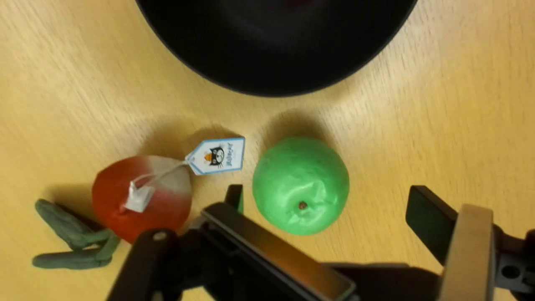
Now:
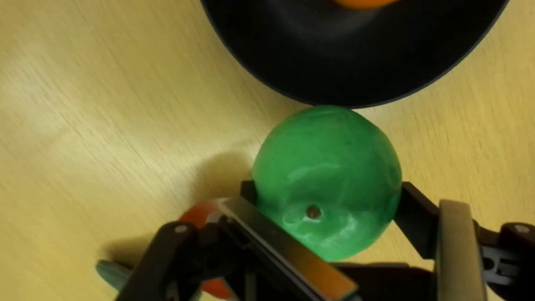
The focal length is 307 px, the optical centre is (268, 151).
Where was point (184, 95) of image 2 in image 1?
[133, 54]
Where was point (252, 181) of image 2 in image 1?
on the gripper
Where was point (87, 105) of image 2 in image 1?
[42, 50]
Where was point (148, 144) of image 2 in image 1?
[96, 97]
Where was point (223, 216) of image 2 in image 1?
on the gripper
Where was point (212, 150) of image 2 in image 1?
[154, 111]
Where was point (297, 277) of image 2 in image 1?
on the gripper
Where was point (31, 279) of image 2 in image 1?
out of view
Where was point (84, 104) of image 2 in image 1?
[39, 48]
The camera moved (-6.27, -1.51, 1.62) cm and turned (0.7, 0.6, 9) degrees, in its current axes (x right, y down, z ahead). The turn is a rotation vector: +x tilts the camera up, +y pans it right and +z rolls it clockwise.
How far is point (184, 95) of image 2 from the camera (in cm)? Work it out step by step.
Match in image 1: (133, 54)
Lens distortion: small
Corrected for the turn = (133, 54) rotated by (-0.7, -0.6, -9) degrees = (116, 80)
Shift in x = 116 - 184 = -68 px
Pixels from centre = 116 - 268 = -152 px
Depth = (focal length * move right - pixels from centre * move ahead) / shift = (307 * (-6.27) - (-152) * 1.62) / (-68) = (-1924.89 - (-246.24)) / (-68) = -1678.65 / (-68) = 24.7 cm
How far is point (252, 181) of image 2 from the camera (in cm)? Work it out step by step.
Match in image 1: it moves with the camera, so can't triangulate
Depth by eye: about 15.2 cm
